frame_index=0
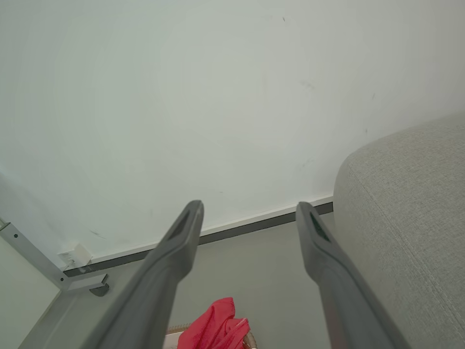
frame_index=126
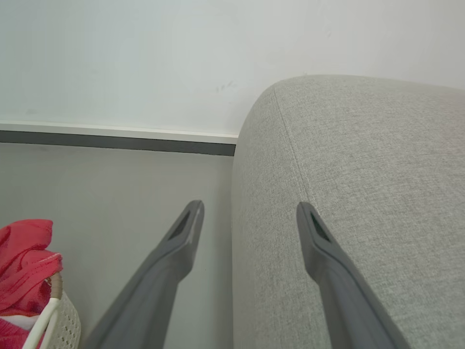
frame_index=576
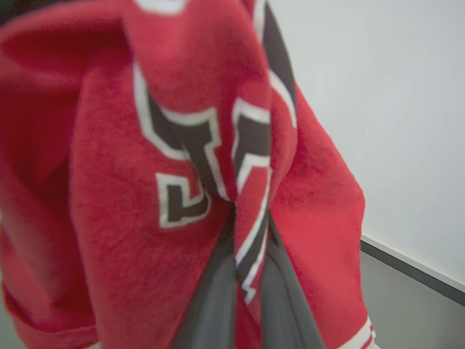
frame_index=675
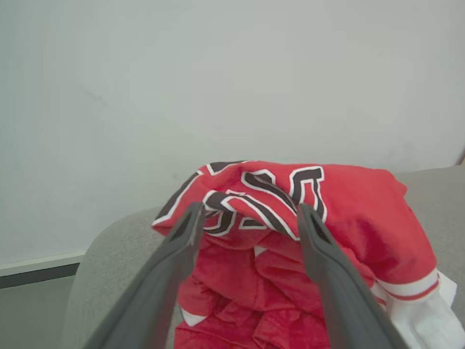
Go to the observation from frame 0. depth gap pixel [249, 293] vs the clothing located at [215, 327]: 22 centimeters.
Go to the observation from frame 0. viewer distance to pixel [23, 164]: 83 centimeters.
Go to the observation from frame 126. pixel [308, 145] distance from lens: 21 centimeters.
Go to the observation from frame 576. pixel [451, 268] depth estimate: 54 centimeters.
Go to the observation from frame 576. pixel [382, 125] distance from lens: 58 centimeters.
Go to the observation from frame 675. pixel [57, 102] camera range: 42 centimeters.
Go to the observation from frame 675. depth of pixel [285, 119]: 57 centimeters.
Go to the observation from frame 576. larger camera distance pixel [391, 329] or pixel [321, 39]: Pixel [321, 39].
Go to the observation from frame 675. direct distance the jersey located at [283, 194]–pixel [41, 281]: 68 centimeters.
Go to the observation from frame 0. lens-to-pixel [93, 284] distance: 85 centimeters.
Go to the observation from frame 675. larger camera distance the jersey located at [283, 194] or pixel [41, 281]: Pixel [41, 281].
